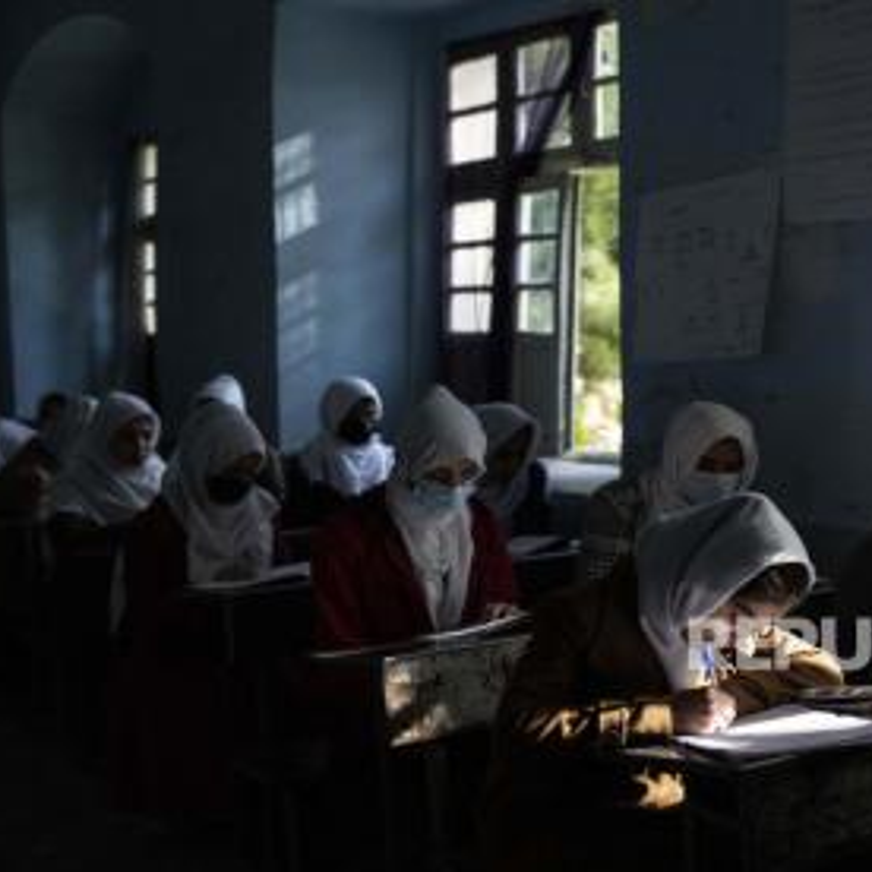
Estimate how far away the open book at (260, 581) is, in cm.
318.3
